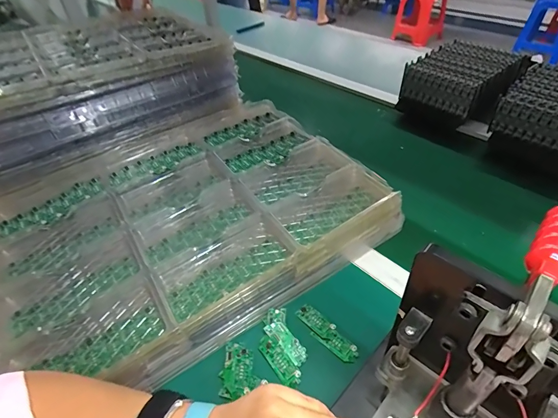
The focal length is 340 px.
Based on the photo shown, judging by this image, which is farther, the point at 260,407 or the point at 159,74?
the point at 159,74

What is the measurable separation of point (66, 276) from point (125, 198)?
0.152 meters

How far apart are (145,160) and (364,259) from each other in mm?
423

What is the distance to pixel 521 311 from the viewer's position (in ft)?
0.476

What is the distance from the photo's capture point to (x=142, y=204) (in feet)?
1.876

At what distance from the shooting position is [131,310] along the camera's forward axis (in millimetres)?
422

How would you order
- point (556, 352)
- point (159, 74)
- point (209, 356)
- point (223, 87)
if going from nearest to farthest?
1. point (556, 352)
2. point (209, 356)
3. point (159, 74)
4. point (223, 87)

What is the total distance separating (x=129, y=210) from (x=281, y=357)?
0.338m

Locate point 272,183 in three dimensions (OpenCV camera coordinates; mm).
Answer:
(-11, -42, 562)

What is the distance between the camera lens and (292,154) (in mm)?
603

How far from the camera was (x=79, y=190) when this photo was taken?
579 mm

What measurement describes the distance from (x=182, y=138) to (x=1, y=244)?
0.330 m

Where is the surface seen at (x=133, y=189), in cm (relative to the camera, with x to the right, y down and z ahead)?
(-24.2, -3.2, 57.2)

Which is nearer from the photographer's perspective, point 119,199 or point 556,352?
point 556,352

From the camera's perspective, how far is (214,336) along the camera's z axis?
0.413 metres

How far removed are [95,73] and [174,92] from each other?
0.146 meters

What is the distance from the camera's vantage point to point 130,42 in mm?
758

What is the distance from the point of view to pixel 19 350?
15.67 inches

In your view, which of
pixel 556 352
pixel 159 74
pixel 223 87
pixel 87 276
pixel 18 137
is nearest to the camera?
pixel 556 352

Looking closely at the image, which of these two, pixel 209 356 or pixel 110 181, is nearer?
pixel 209 356

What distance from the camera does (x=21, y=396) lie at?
0.280m

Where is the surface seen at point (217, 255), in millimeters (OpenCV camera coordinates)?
(-85, 64, 479)

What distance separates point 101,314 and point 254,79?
61.6 cm
